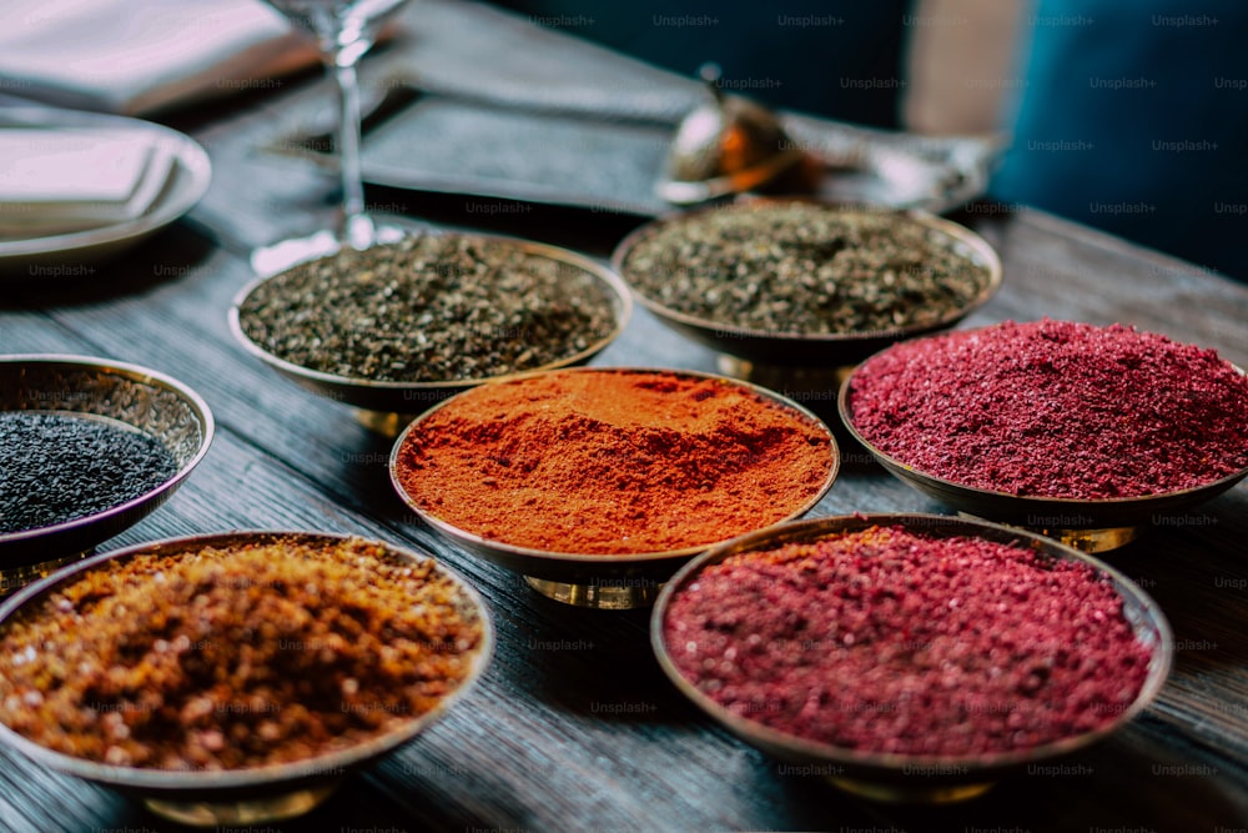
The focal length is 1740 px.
how far apart the brass bowl seen at (894,764) and the bowl filled with spice seen at (910,650)
Answer in centimeters. Use a full sentence. The distance of the brass bowl seen at (894,764) from the bowl filled with spice seen at (910,650) is about 3.7 cm.
How far back from the lens is the bowl filled with spice seen at (910,650)? Answer in centimeters. Use a full sentence. In camera coordinates, the bowl filled with spice seen at (910,650) has a depth of 39.7 cm.
How far away from the viewer does the brass bowl seen at (894,764) sit? Answer in centimeters. Use a full sentence. The brass bowl seen at (894,764) sits 36.7 cm from the camera.
